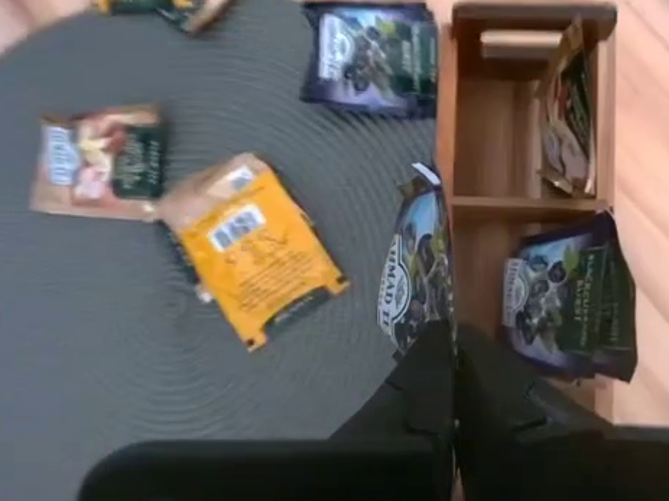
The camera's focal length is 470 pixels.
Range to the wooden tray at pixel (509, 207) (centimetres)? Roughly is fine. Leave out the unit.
21
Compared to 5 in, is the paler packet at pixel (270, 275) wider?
No.
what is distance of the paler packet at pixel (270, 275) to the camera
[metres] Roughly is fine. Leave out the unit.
0.25
